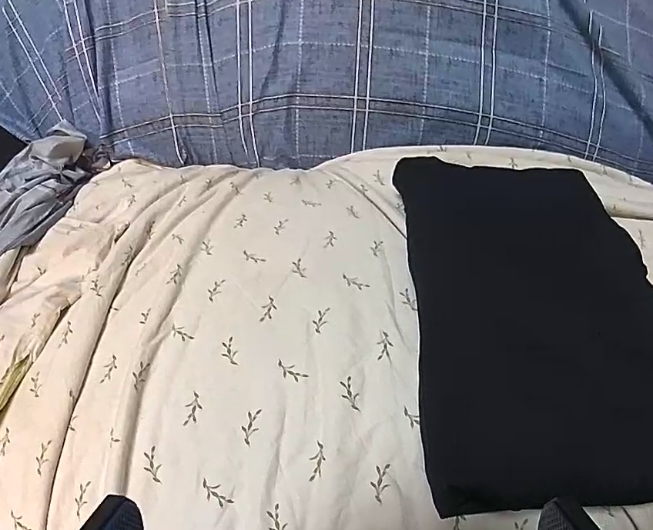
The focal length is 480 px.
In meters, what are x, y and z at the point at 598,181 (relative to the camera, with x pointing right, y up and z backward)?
(0.345, 0.124, -0.536)

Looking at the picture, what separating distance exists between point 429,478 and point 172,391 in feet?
0.646

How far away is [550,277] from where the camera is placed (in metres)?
0.326

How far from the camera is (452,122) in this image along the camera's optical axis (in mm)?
578

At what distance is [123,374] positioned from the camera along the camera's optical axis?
34.4cm

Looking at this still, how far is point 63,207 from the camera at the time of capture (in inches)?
21.22

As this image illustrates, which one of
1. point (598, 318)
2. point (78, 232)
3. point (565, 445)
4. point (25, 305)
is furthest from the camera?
point (78, 232)

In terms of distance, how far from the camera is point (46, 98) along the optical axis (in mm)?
570

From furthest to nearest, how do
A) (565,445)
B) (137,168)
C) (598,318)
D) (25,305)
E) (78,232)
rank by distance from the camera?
(137,168), (78,232), (25,305), (598,318), (565,445)

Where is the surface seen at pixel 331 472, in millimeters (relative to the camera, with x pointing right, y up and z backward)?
(3, -134, -286)

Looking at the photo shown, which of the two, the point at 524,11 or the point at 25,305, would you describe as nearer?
the point at 25,305

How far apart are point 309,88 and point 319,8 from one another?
0.109 m

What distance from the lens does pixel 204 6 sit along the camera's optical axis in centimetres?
53.9

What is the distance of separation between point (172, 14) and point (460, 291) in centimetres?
50.9

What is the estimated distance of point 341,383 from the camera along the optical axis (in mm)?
333

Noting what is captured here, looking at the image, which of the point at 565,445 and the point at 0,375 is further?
the point at 0,375

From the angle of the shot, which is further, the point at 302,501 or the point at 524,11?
the point at 524,11

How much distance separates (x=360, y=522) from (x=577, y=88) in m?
0.579

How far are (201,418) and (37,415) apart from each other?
0.452 ft

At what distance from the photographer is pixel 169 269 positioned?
434 mm

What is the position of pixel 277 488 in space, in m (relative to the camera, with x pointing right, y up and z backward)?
(-0.033, -0.143, -0.281)

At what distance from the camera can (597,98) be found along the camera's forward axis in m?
0.537

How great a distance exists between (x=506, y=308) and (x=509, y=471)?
0.377 ft
